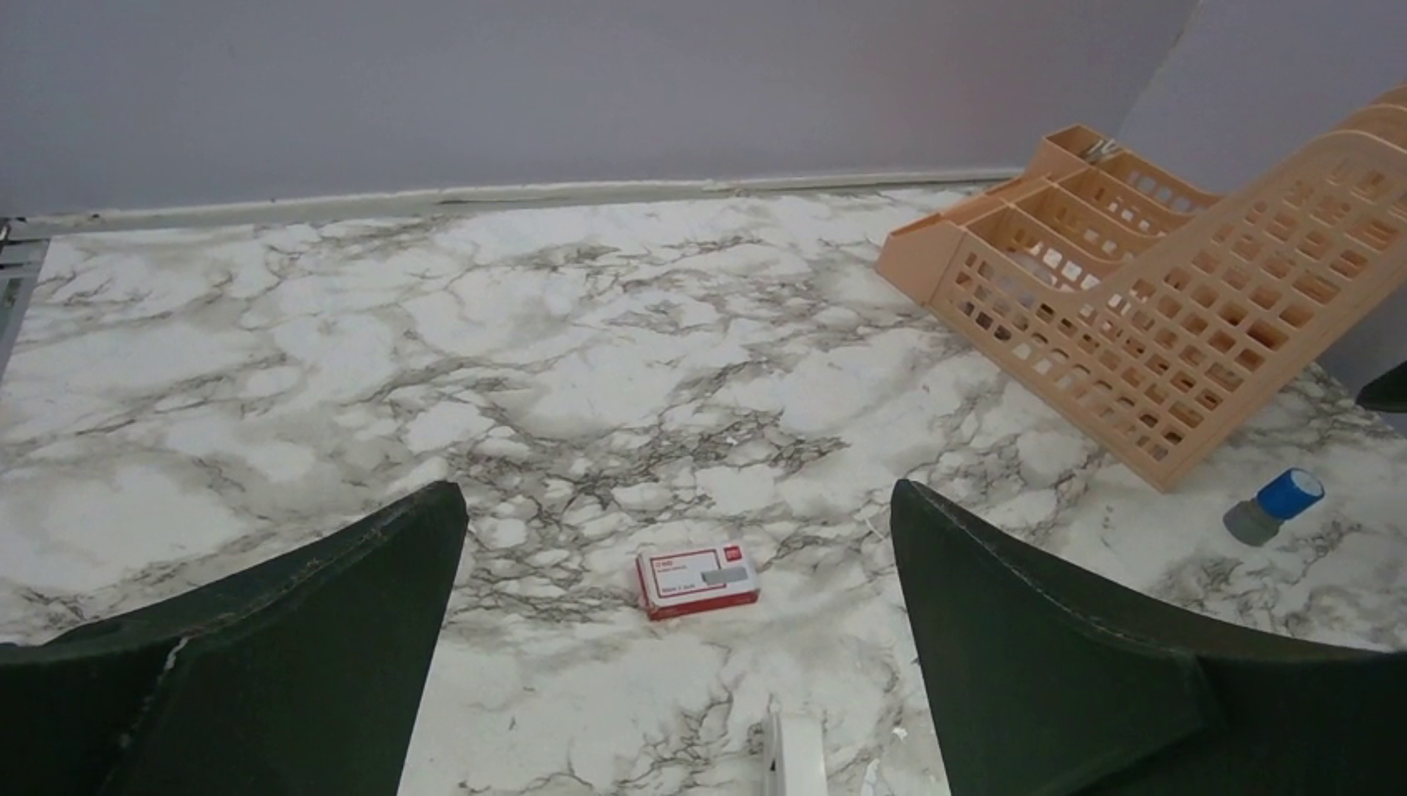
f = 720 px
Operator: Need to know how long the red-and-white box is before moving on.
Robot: ~6.9 centimetres
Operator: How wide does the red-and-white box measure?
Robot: ~3.7 centimetres
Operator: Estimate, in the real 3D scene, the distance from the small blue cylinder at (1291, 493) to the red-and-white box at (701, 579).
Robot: ~43.4 centimetres
